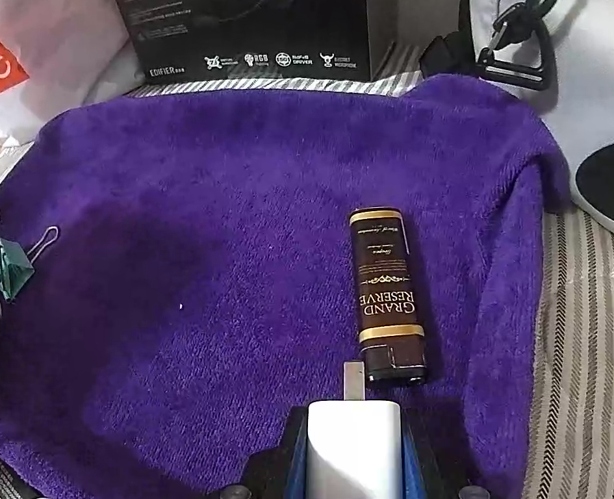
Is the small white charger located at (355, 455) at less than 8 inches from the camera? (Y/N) Y.
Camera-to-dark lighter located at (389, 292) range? 5.6 inches.
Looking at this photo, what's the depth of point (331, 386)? 5.3 inches.
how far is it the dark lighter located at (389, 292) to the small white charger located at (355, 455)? 2.6 inches.
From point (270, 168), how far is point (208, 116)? 2.1 inches.
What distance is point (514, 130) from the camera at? 6.0 inches.
